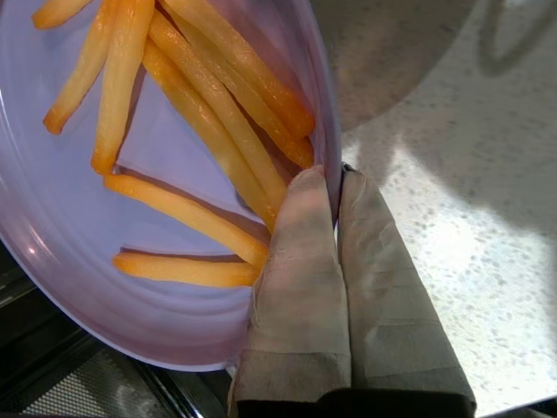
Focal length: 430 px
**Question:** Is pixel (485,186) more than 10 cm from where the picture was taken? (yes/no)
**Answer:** Yes.

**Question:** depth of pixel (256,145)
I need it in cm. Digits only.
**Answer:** 14.9

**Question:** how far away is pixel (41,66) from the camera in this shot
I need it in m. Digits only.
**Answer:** 0.195

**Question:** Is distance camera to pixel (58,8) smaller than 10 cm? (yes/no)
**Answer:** No.

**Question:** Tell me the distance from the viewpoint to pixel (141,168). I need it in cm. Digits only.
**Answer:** 18.6

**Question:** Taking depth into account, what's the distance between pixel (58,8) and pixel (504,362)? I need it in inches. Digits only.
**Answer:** 10.7

